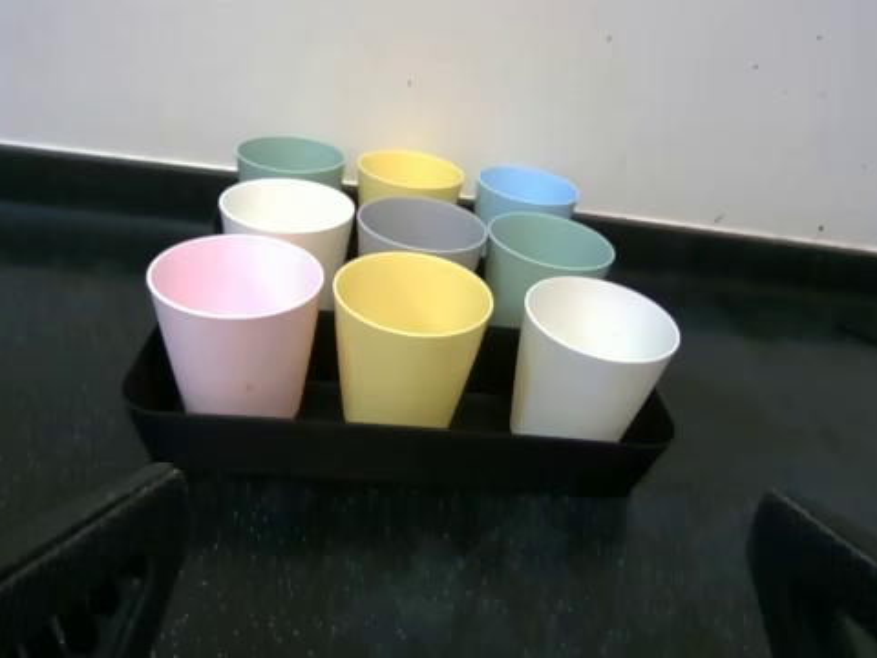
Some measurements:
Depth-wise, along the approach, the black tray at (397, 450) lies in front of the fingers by 5.7 in.
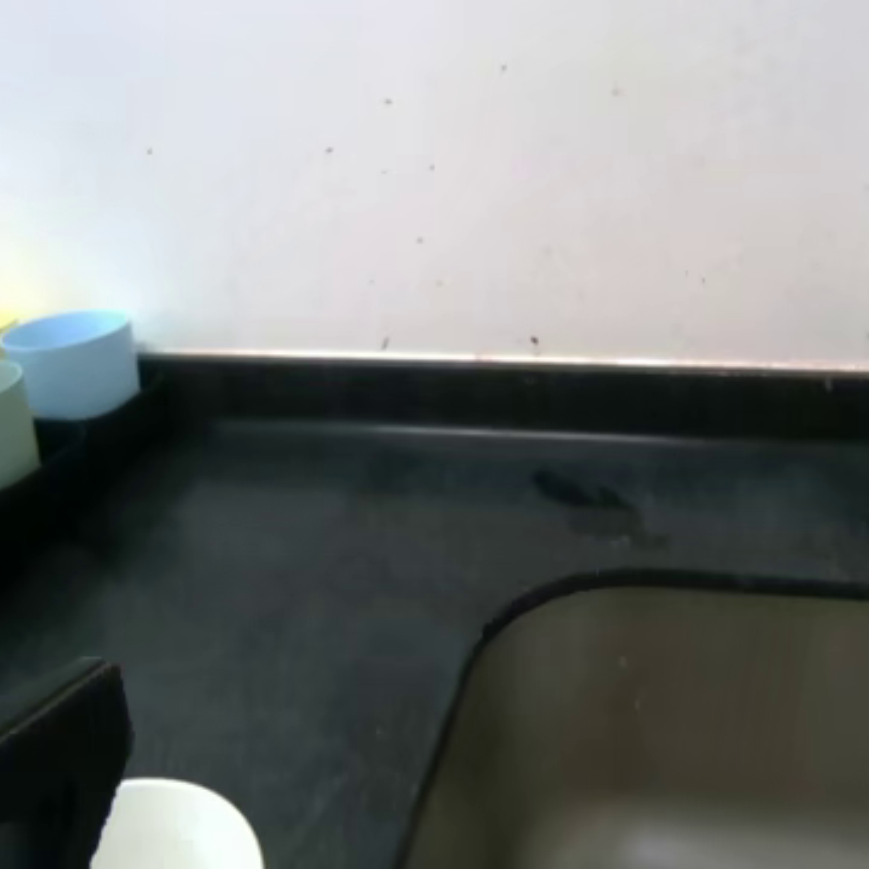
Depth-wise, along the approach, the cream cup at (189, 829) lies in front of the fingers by 1.8 in.
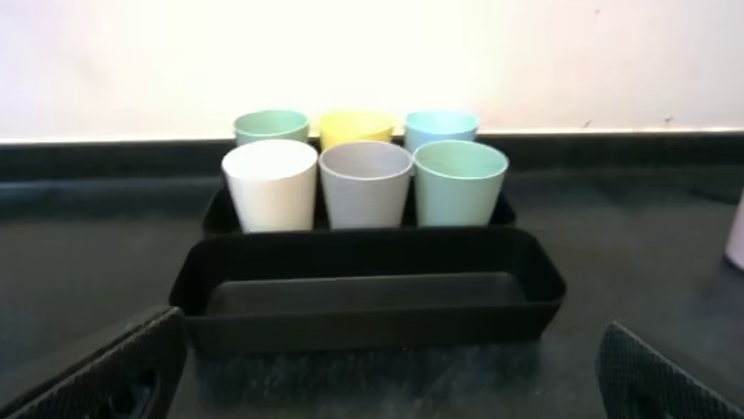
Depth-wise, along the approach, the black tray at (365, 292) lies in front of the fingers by 8.0 in.
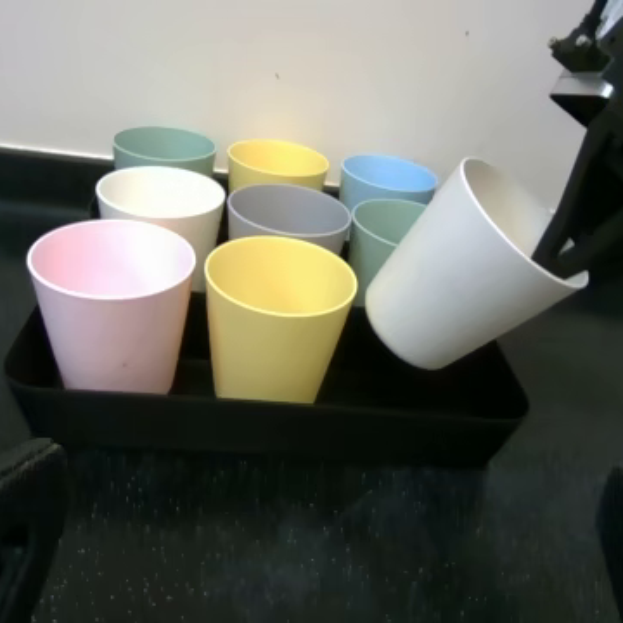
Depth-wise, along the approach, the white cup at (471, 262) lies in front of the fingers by 5.6 in.
